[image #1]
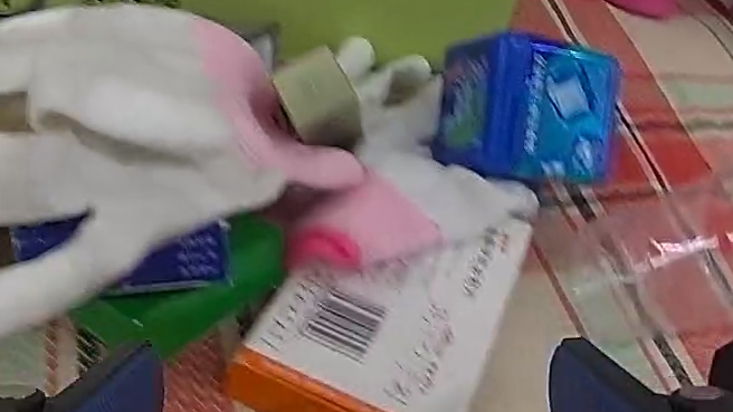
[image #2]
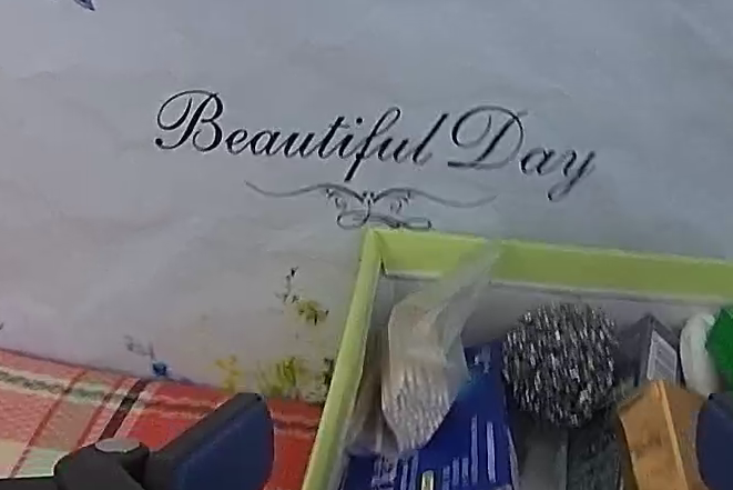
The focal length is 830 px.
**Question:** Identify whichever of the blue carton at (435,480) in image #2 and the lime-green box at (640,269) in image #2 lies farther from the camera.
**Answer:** The lime-green box

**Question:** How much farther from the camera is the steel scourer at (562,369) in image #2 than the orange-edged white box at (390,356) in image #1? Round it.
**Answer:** 5 centimeters

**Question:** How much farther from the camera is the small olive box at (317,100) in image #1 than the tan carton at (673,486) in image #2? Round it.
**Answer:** 4 centimeters

